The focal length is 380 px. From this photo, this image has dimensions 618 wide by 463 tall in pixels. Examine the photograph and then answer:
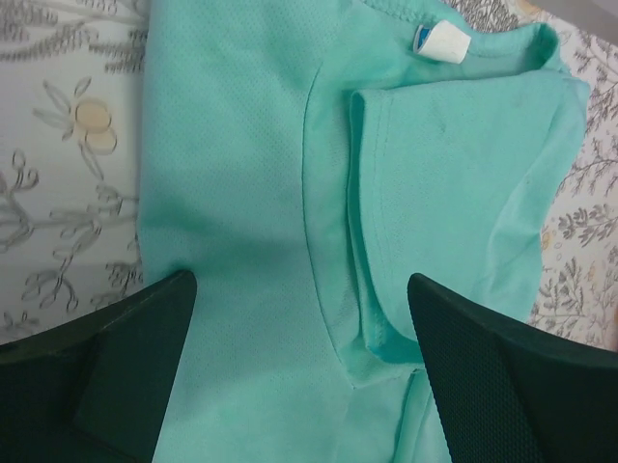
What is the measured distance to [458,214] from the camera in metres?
0.219

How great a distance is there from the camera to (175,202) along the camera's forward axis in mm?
139

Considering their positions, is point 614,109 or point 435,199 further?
point 614,109

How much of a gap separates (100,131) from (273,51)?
7.0 cm

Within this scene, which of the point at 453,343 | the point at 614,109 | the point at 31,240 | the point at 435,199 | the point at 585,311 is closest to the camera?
the point at 453,343

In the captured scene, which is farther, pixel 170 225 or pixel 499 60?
pixel 499 60

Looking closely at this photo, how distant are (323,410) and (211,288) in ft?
0.309

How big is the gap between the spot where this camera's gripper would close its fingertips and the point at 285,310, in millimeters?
28

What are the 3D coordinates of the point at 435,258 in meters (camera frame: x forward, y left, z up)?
(0.217, -0.077, -0.013)

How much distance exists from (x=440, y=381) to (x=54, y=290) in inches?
5.16

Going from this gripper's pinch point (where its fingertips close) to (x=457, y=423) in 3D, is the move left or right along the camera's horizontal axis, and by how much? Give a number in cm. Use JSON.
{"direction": "right", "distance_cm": 4.3}

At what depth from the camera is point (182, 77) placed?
13.0cm

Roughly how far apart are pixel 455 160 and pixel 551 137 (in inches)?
3.48

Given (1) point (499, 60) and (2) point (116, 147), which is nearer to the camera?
(2) point (116, 147)

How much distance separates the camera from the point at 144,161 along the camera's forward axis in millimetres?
133

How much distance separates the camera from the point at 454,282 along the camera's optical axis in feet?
0.758

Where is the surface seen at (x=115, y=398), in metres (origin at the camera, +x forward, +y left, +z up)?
(0.089, 0.044, -0.039)

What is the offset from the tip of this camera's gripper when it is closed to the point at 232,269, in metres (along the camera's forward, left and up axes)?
(0.008, 0.027, 0.004)

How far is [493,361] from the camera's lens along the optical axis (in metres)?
0.082

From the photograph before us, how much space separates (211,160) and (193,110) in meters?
0.019

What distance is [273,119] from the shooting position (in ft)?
0.499

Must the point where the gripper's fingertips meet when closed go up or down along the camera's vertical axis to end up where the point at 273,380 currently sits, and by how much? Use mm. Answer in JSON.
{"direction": "down", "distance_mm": 50}

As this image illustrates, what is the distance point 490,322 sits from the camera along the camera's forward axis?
0.304ft

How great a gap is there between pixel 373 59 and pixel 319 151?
50 mm

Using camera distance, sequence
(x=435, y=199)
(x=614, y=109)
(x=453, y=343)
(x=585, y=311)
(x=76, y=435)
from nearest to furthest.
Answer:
(x=76, y=435), (x=453, y=343), (x=435, y=199), (x=614, y=109), (x=585, y=311)

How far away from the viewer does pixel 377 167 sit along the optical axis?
17.8cm

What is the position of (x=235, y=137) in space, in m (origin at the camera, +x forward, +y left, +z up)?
(0.145, 0.025, 0.037)
